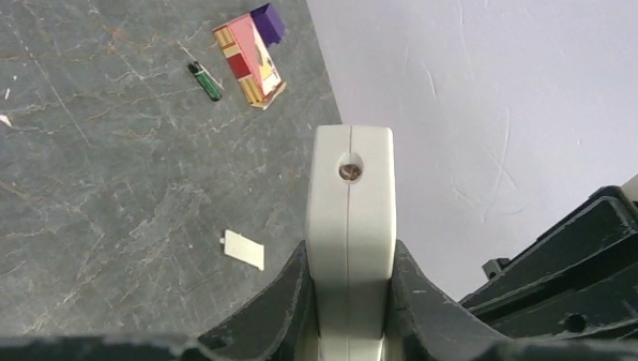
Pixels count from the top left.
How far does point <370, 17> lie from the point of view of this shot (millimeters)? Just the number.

817

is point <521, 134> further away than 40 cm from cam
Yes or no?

Yes

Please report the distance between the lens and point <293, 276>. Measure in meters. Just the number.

0.109

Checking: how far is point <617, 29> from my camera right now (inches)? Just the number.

26.6

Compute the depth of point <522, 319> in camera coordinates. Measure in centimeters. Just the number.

19.7

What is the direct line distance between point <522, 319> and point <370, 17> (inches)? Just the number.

28.0

